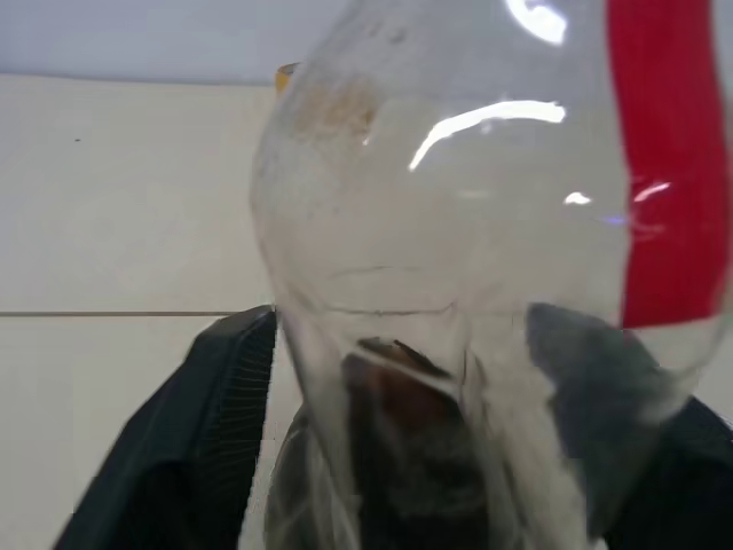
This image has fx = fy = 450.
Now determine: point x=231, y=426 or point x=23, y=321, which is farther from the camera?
point x=23, y=321
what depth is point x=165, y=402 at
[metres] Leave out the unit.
0.065
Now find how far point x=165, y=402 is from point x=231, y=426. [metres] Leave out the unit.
0.010
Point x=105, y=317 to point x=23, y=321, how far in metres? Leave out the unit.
0.031
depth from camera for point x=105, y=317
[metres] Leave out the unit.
0.183
